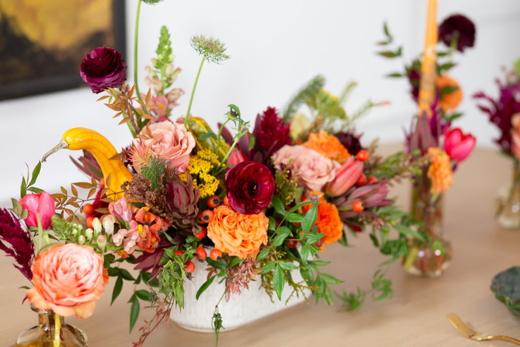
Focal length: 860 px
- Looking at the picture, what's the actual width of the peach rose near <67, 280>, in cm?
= 8.5
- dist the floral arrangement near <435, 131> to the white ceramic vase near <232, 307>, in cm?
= 44.1
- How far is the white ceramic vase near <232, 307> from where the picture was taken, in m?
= 1.097
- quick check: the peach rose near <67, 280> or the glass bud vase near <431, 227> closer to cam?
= peach rose
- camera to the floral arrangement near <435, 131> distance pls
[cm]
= 131.8
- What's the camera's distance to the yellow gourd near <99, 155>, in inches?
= 40.7
